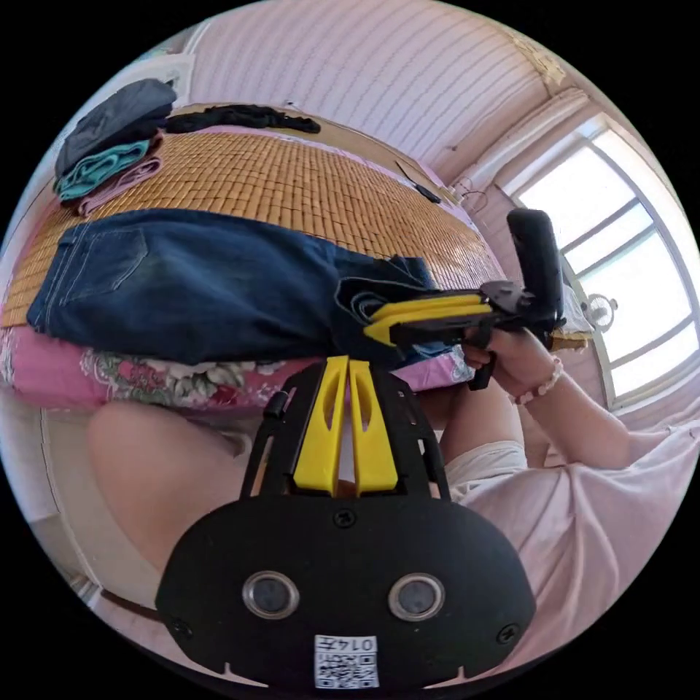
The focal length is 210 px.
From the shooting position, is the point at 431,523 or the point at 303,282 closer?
the point at 431,523

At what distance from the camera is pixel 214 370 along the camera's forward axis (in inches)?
9.86

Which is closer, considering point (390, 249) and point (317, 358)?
point (317, 358)

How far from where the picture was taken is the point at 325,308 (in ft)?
1.126

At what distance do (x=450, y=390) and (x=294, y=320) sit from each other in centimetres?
51.5

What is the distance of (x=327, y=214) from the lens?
1.565 feet

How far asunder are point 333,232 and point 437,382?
46.0cm

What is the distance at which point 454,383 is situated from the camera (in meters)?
0.534

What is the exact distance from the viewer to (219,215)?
0.285 m

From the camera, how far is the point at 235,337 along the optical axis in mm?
242

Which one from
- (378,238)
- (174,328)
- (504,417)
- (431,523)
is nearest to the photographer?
(431,523)

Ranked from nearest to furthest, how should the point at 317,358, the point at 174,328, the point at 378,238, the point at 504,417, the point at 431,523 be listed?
1. the point at 431,523
2. the point at 174,328
3. the point at 317,358
4. the point at 504,417
5. the point at 378,238

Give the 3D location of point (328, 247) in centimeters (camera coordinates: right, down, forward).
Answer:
(-4.9, -22.9, 39.1)

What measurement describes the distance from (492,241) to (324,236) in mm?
2118

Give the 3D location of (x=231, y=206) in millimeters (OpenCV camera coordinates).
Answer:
(-270, -337, 337)

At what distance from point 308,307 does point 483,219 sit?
7.329 ft

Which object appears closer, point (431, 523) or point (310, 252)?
point (431, 523)

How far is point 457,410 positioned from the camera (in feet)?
1.636

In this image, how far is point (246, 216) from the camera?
34.8 centimetres

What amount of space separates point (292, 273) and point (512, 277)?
2.110 metres

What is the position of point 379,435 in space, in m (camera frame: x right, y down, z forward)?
(0.011, 0.030, 0.076)

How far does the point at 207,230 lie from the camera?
269 mm

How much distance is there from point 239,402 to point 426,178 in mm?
2000
